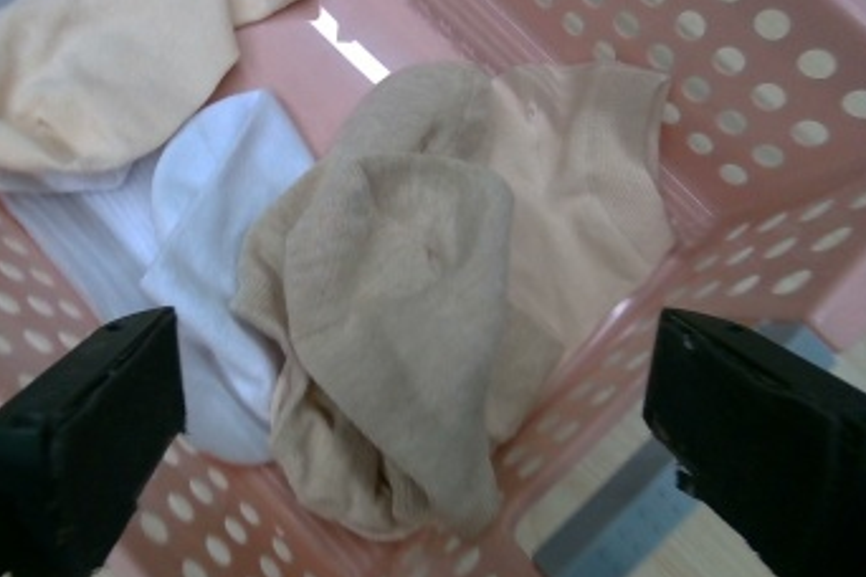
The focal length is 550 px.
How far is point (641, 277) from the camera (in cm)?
19.5
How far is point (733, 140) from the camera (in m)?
0.174
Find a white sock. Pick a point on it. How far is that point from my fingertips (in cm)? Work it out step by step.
Where the fingertips would meet: pixel (409, 330), depth: about 11.2 cm
White sock: pixel (234, 160), depth: about 18.4 cm
Forward = object depth - fingertip depth = 18.4 - 11.2 = 7.2 cm
Right of the fingertips: about -5.3 cm
Down from the fingertips: about -5.3 cm
Distance = sqrt(forward^2 + right^2 + down^2) = sqrt(7.2^2 + (-5.3)^2 + (-5.3)^2) = 10.4 cm
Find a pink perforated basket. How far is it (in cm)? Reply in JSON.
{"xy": [783, 145], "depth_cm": 16.1}
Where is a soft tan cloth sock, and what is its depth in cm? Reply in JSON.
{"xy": [82, 77], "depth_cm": 19.2}
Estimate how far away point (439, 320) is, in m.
0.157
